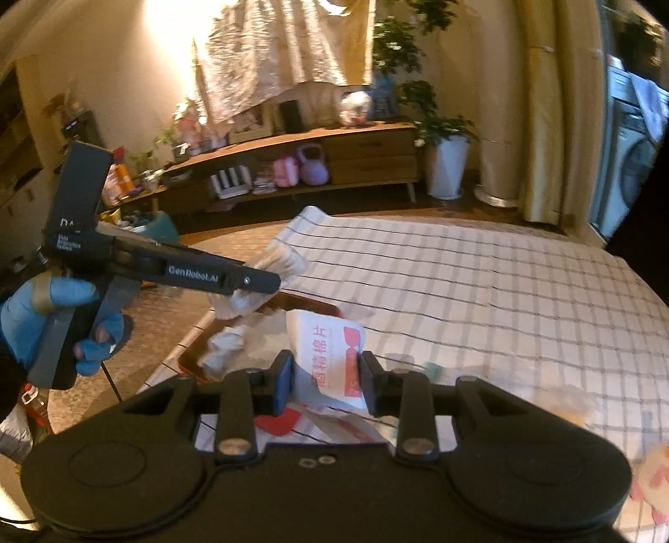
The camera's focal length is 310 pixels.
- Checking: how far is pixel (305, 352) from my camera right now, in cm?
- 13.0 cm
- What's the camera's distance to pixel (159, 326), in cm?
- 56.7 cm
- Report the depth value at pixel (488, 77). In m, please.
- 1.208 m
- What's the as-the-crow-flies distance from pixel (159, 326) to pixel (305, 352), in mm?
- 553 mm
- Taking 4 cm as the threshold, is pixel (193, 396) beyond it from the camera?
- Yes
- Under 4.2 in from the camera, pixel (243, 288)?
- No
